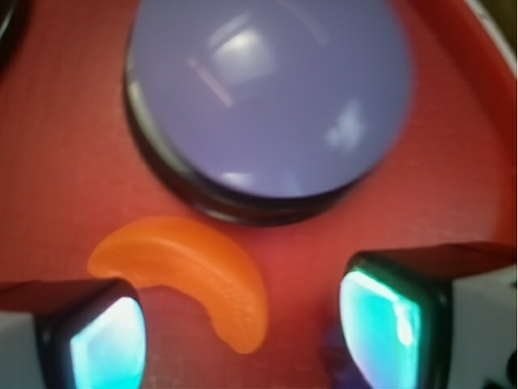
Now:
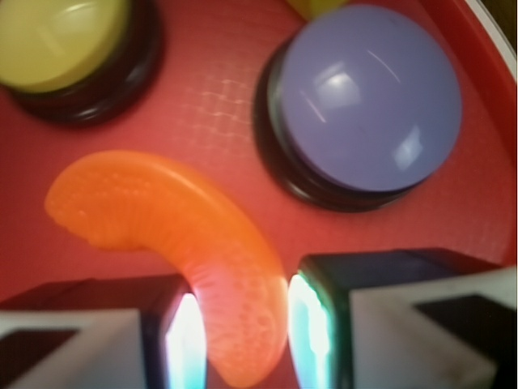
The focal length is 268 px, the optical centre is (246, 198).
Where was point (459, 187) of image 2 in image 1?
[428, 153]
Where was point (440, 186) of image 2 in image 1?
[405, 154]
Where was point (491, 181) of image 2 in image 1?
[466, 141]
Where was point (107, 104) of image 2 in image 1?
out of view
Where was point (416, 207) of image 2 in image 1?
[378, 183]
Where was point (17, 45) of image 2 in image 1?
out of view
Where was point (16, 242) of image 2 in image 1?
out of view
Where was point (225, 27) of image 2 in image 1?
out of view
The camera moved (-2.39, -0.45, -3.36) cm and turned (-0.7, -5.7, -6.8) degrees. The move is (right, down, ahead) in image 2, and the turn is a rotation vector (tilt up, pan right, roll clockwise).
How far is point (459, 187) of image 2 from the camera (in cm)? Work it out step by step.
In image 1: (428, 153)
Lens distortion: too large to triangulate
Depth by eye ≈ 12.8 cm
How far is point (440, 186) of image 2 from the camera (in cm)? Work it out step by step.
In image 1: (405, 154)
Lens distortion: too large to triangulate
Depth by eye ≈ 12.8 cm
